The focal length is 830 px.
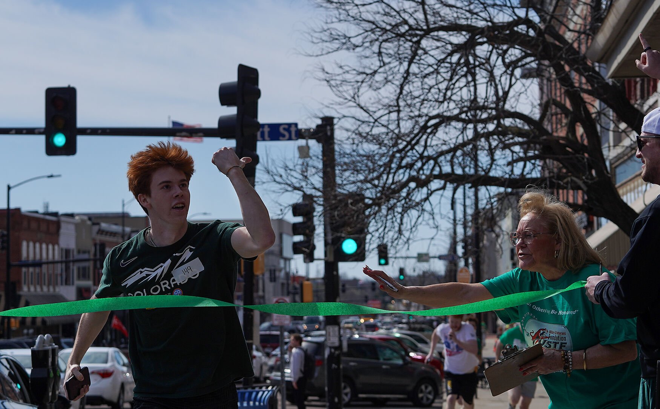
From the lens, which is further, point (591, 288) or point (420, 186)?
point (420, 186)

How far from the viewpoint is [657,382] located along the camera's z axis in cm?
325

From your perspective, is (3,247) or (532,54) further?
(3,247)

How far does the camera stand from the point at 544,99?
16.9m

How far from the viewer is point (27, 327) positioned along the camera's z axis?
56281mm

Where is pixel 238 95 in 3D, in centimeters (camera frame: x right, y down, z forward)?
(-108, -128, 972)

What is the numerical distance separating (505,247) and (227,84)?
196 feet

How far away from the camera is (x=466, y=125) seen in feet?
41.4

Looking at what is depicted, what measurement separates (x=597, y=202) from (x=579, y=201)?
14727 millimetres

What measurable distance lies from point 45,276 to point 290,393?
150ft

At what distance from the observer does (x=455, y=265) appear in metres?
44.1

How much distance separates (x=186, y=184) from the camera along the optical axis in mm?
4184

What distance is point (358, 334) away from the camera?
23750 mm

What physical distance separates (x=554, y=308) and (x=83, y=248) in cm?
6882

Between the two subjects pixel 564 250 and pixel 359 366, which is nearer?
pixel 564 250

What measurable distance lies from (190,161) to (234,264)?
0.60m

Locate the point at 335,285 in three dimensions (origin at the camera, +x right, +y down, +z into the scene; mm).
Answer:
(92, 1466, 14930)

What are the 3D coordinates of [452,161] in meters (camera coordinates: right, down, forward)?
(1.88, -0.67, 12.77)

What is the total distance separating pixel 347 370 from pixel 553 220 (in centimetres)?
1693

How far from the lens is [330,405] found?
1452 centimetres

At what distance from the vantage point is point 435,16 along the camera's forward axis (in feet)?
42.8

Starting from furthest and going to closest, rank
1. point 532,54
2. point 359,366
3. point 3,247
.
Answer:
point 3,247 > point 359,366 > point 532,54

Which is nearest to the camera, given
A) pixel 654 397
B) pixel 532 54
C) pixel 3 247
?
pixel 654 397
